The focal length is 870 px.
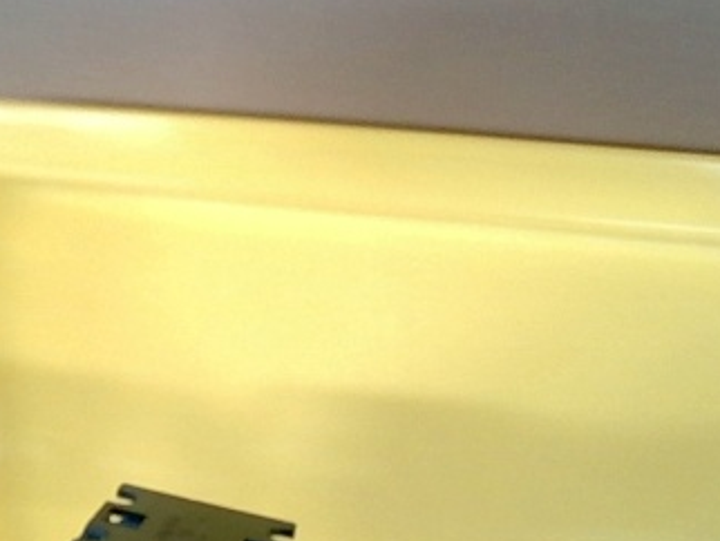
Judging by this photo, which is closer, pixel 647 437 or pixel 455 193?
pixel 455 193

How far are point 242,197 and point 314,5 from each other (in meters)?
0.041

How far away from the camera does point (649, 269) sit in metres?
0.199

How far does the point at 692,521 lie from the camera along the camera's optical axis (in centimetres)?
22.1

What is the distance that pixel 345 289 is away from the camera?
0.658 ft

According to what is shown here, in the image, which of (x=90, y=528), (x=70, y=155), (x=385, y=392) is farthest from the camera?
(x=385, y=392)

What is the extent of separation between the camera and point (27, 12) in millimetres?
180

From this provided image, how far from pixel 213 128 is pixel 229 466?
0.094m

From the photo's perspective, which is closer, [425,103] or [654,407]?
[425,103]

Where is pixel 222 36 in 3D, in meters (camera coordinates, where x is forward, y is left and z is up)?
(0.182, 0.029, 0.048)

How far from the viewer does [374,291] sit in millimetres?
201

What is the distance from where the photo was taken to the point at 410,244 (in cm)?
19.7

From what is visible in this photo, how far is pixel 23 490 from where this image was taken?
0.721 feet

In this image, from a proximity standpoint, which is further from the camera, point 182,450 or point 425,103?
point 182,450

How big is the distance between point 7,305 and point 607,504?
0.155 meters

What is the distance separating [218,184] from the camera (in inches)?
6.70

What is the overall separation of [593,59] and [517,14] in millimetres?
18

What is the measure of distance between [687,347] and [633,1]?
0.076m

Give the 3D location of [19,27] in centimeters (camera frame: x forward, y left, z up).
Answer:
(18.1, 7.2, 5.2)

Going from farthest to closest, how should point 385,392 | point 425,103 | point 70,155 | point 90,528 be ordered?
point 385,392, point 425,103, point 70,155, point 90,528

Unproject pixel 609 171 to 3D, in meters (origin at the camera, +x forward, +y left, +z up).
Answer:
(0.166, -0.044, 0.017)

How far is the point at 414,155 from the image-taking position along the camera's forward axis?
0.165 metres

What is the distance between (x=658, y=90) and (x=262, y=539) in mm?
118
